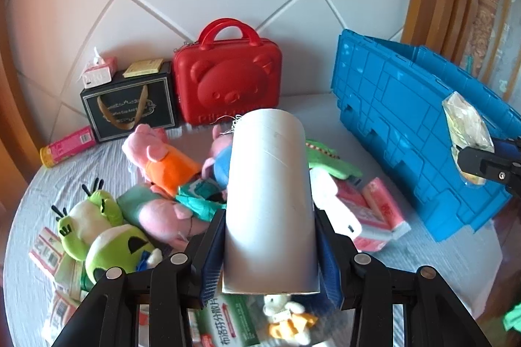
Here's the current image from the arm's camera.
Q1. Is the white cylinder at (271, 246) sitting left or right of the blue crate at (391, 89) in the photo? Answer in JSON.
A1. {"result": "left"}

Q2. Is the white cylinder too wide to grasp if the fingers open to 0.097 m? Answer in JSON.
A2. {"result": false}

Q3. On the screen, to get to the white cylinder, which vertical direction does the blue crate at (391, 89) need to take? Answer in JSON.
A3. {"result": "down"}

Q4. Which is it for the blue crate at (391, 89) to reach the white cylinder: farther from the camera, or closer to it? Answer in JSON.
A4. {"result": "closer"}

